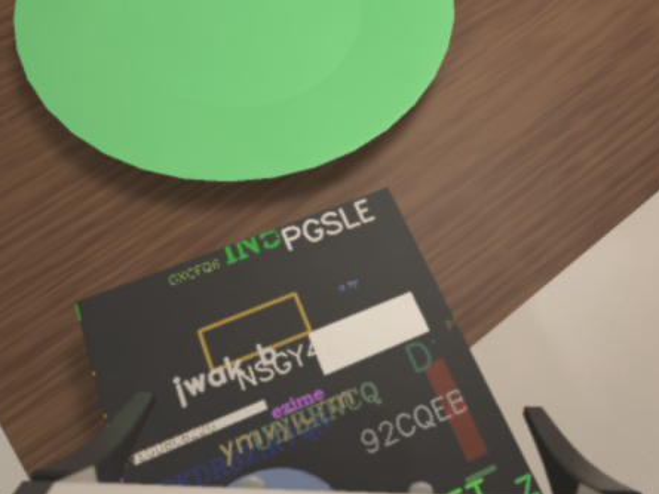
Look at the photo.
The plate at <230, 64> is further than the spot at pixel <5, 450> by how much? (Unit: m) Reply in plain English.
Estimated 0.070 metres.
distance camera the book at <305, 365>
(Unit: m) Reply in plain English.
Approximately 0.207 metres.
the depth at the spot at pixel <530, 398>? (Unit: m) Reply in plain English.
The camera is 0.231 metres from the spot at pixel <530, 398>.
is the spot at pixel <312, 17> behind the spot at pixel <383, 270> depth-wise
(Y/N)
Y
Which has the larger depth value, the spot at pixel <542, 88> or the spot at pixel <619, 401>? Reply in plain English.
The spot at pixel <542, 88> is farther.
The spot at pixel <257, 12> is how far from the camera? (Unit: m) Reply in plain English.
About 0.307 metres from the camera.
